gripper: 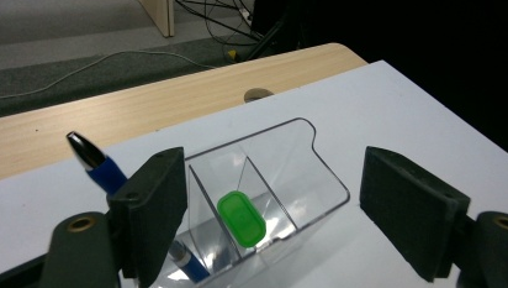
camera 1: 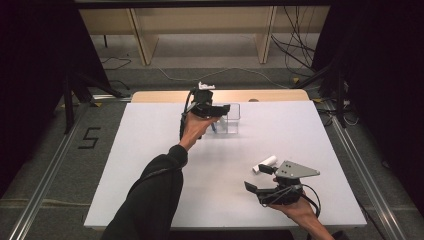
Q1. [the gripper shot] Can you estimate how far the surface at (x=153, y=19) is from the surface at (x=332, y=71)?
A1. Approx. 1.510 meters

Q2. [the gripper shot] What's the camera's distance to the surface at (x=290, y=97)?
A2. Approx. 0.356 meters

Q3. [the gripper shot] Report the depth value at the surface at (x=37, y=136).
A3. Approx. 0.273 meters

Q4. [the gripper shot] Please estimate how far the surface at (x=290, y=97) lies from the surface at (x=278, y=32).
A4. Approx. 1.076 meters

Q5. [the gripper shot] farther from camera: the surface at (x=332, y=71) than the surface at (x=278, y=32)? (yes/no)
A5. No

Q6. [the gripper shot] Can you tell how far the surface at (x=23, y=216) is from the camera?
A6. Approx. 0.205 meters

